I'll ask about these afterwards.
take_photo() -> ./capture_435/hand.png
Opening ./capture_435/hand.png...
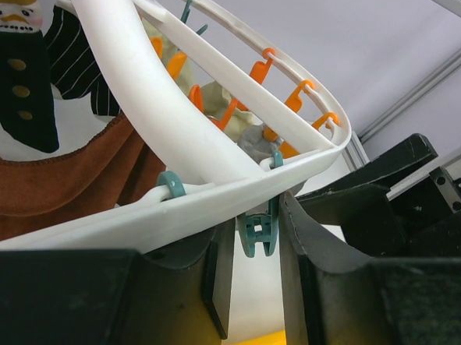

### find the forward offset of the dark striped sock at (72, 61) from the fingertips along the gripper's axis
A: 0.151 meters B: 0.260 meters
A: 0.151 meters

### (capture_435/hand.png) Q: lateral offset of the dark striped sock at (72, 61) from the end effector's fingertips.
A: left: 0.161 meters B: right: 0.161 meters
A: left: 0.161 meters

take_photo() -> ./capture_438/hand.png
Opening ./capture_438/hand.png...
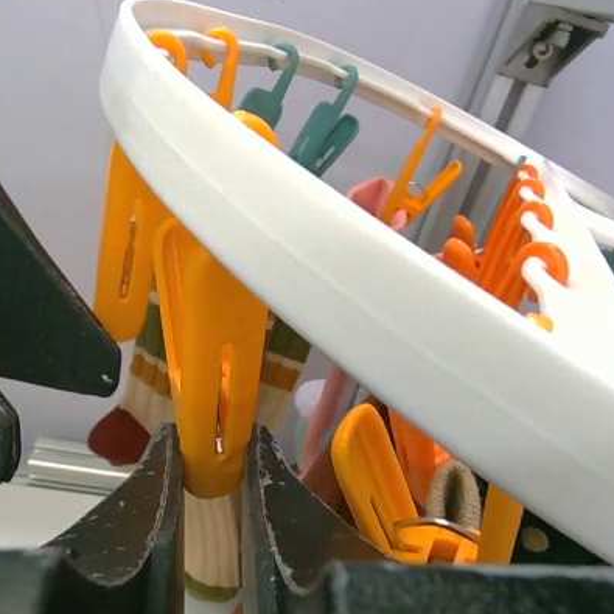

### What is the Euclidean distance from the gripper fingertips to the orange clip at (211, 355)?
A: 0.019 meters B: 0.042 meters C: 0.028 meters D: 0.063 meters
B: 0.042 meters

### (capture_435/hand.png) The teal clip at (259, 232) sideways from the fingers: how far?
Right: 0.002 meters.

